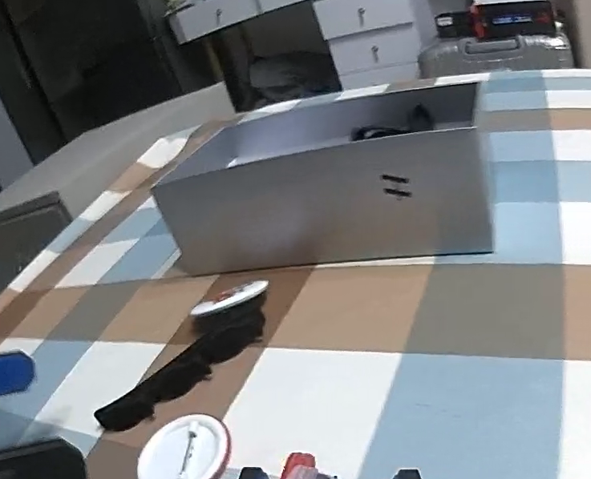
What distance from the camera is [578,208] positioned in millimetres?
240

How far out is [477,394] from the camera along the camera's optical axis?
0.517 feet

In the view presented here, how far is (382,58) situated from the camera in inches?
67.61

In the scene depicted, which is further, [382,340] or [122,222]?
[122,222]

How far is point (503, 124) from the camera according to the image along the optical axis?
1.250 feet

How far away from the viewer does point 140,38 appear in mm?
1979

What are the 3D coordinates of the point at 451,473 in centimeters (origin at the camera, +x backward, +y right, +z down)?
(-13.3, 4.8, 7.0)

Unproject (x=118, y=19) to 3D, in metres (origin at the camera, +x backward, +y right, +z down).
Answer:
(-1.965, -0.784, -1.019)

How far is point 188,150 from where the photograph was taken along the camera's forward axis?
2.058 ft

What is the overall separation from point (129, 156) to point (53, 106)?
2287 mm

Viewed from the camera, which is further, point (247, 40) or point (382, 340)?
point (247, 40)

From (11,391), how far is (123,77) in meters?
2.246

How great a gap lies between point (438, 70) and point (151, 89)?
1293mm

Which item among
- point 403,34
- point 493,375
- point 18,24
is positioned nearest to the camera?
point 493,375

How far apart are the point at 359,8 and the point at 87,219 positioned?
1.443m

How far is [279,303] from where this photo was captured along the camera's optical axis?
247mm

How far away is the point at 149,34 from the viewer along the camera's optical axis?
1948mm

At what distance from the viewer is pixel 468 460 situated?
5.34 inches

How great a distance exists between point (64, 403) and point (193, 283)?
106mm

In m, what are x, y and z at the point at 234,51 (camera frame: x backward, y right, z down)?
(-2.287, -0.301, -0.929)

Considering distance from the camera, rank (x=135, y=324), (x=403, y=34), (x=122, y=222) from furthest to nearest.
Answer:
(x=403, y=34)
(x=122, y=222)
(x=135, y=324)

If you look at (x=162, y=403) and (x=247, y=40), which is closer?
(x=162, y=403)

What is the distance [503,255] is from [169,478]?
0.179 m
